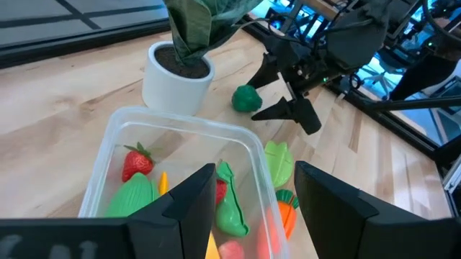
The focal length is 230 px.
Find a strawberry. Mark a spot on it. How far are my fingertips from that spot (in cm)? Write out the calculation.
Where the fingertips would meet: pixel (254, 172), depth ≈ 11.0 cm
Strawberry: pixel (137, 162), depth ≈ 24.4 cm
Ahead = object depth - fingertip depth = 24.4 - 11.0 = 13.4 cm
Right of the fingertips ≈ -11.0 cm
Down from the fingertips ≈ 1.4 cm
Distance = √(ahead² + right² + down²) = √(13.4² + (-11.0)² + 1.4²) = 17.4 cm
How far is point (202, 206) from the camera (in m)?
0.08
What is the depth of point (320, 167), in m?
0.41
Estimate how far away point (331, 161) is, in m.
0.44
